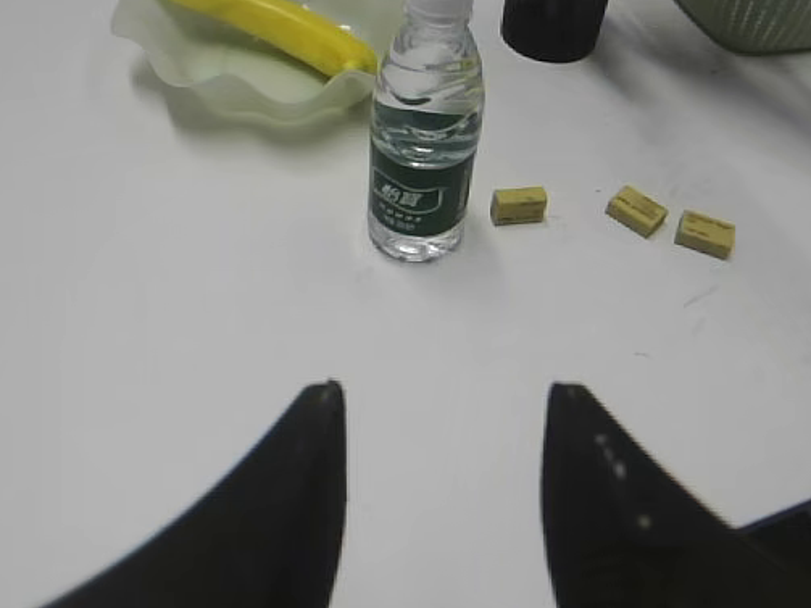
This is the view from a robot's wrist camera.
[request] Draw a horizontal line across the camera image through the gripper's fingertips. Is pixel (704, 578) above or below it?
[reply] below
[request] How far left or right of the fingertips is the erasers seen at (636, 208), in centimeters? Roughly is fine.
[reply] right by 13
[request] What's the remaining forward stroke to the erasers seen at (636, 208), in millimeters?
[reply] 367
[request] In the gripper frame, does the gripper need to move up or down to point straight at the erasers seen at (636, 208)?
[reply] down
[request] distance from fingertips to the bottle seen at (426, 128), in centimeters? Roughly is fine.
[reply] 29
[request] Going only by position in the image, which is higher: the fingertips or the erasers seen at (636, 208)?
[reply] the erasers seen at (636, 208)
